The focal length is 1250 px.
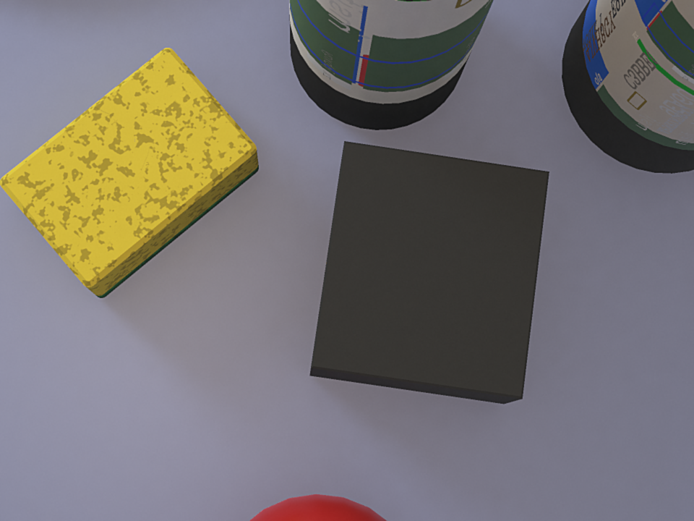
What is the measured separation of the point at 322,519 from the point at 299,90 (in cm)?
18.7

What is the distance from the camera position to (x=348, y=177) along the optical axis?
48.2 centimetres

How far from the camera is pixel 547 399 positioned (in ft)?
1.691

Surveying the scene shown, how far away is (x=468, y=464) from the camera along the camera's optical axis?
51.0 cm

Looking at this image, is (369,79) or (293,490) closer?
(369,79)

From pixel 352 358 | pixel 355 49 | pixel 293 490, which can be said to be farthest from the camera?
pixel 293 490

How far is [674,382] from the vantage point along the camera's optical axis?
0.519 m

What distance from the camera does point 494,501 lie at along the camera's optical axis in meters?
0.508

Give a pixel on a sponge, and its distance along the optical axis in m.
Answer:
(132, 173), 0.487 m

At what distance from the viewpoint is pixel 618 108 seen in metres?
0.486

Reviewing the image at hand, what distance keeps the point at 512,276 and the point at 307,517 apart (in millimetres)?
120

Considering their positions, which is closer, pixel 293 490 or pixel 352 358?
pixel 352 358

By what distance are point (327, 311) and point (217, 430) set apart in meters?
0.075

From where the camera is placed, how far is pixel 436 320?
0.474m

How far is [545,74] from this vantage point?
1.765 ft

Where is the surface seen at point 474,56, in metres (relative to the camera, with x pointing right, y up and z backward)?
(0.055, 0.088, -0.538)

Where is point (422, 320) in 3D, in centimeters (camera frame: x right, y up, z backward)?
(2.9, -2.3, -47.4)

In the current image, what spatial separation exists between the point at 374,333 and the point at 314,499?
66mm
